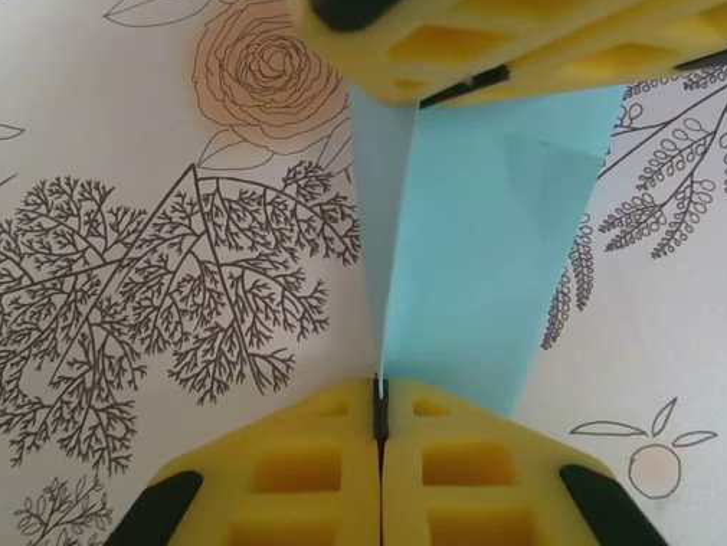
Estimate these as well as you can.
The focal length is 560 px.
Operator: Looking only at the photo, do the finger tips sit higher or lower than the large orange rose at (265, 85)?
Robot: lower
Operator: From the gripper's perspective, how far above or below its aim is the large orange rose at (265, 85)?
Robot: up by 0.042 m
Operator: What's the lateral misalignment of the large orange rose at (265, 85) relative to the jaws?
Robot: left by 0.024 m
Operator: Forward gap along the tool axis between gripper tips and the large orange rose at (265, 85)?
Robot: ~0.049 m
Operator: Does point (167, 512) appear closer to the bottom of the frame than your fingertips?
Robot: yes
